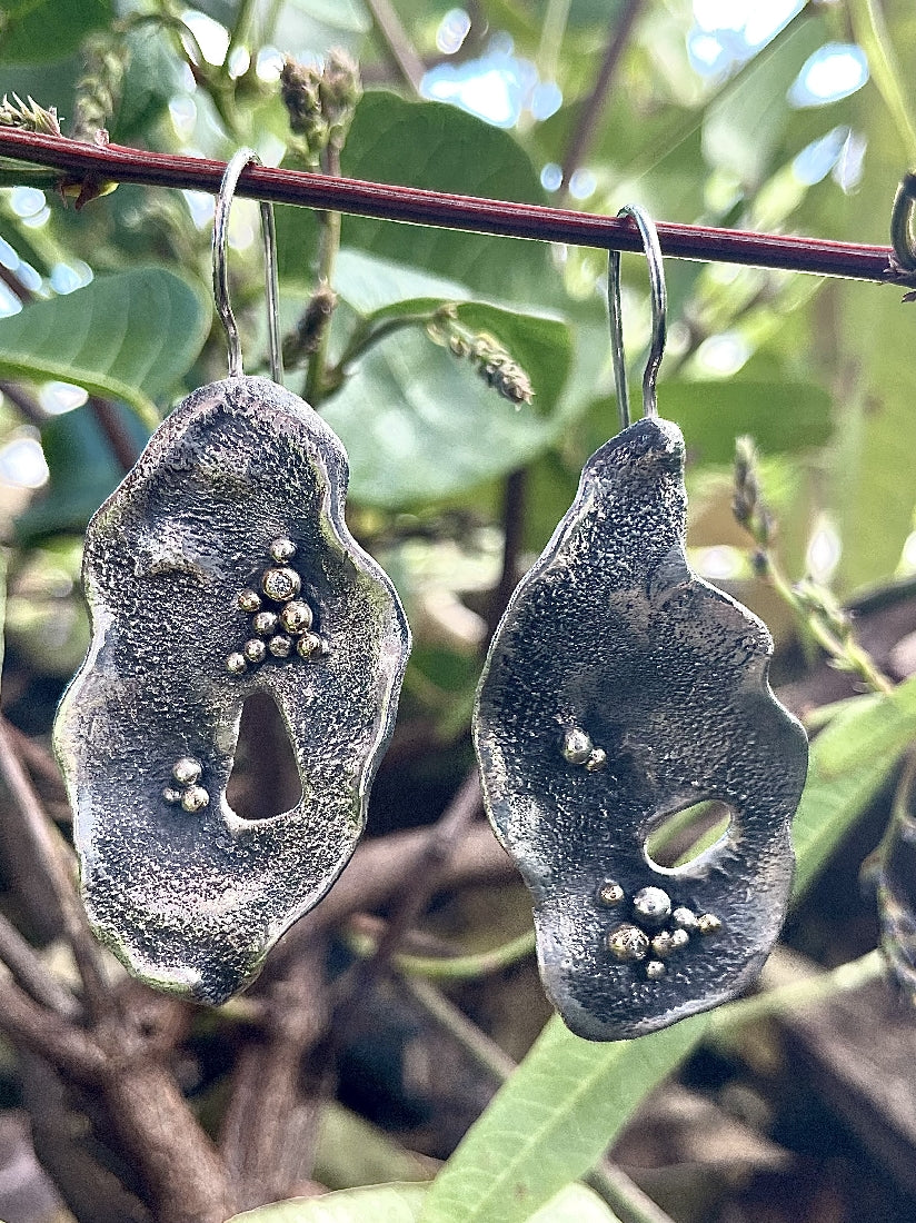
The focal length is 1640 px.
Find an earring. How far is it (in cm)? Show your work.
Pixel: (215, 638)
Endpoints: (190, 993), (251, 156)
Size in pixels = √((251 - 190)² + (993 - 156)²) = 839 px
Actual size ≈ 5.4 cm
Depth = focal length · actual size / size in pixels = 1640 · 5.4 / 839 = 10.6 cm
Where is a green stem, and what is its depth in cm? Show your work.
Pixel: (325, 279)
Endpoints: (317, 406), (334, 147)
Size in pixels = √((334 - 317)² + (406 - 147)²) = 260 px
Actual size ≈ 2.0 cm
Depth = focal length · actual size / size in pixels = 1640 · 2.0 / 260 = 12.6 cm
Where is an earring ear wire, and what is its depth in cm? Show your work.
Pixel: (222, 268)
Endpoints: (232, 158), (274, 380)
Size in pixels = √((274 - 232)² + (380 - 158)²) = 226 px
Actual size ≈ 1.5 cm
Depth = focal length · actual size / size in pixels = 1640 · 1.5 / 226 = 10.9 cm
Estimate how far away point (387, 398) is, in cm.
15.3
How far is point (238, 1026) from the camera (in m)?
0.150
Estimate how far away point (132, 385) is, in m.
0.127
